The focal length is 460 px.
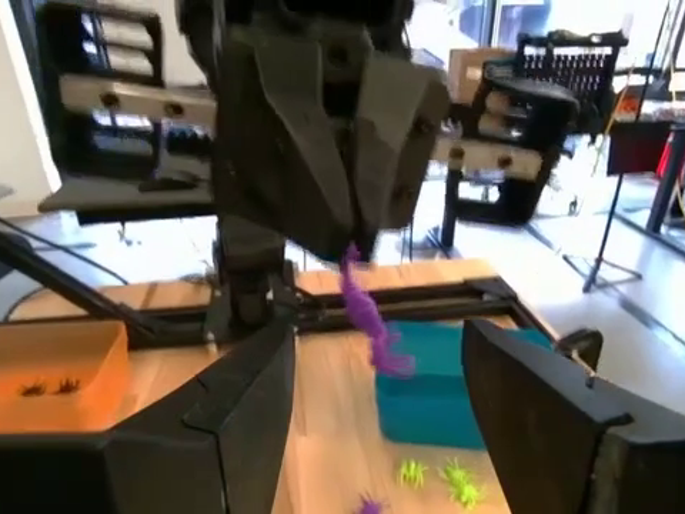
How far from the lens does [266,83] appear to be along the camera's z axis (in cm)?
13.5

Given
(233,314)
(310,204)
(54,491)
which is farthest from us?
(233,314)

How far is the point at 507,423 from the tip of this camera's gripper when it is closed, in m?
0.034

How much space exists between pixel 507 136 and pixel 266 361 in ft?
0.487

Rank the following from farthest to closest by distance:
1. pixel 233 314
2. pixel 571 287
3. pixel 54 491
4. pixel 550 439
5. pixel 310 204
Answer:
pixel 571 287 > pixel 233 314 > pixel 310 204 > pixel 550 439 > pixel 54 491

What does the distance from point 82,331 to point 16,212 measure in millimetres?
3211

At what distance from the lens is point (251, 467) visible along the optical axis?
2.82 inches

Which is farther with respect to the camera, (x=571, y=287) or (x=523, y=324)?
(x=571, y=287)

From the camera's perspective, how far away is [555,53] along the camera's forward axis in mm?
1969

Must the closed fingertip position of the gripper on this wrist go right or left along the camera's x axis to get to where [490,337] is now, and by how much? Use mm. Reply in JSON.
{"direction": "right", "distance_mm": 19}

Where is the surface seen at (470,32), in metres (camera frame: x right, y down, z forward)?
(0.920, -1.622, 3.327)

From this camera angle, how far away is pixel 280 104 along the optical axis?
13.1 centimetres

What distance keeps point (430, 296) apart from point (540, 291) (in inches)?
74.95

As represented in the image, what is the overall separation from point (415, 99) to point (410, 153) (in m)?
0.019

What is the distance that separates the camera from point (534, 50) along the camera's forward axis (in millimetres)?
1970

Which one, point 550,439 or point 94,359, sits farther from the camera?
point 94,359

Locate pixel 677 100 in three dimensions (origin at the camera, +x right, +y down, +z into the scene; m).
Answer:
(1.890, -0.883, 2.596)

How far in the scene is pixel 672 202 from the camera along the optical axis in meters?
3.009

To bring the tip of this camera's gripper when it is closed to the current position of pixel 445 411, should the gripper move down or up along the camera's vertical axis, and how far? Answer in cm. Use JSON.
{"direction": "down", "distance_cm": 12.8}

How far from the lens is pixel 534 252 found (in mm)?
2792

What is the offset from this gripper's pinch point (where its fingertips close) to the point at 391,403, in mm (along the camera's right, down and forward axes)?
(37, 122, 337)

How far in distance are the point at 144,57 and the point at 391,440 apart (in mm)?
420

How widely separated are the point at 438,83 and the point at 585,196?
3586mm

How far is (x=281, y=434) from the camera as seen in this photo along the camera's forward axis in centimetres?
9.0

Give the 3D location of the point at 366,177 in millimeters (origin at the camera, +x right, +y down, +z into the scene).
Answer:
(6, -19, 114)

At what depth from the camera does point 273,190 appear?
0.142 metres
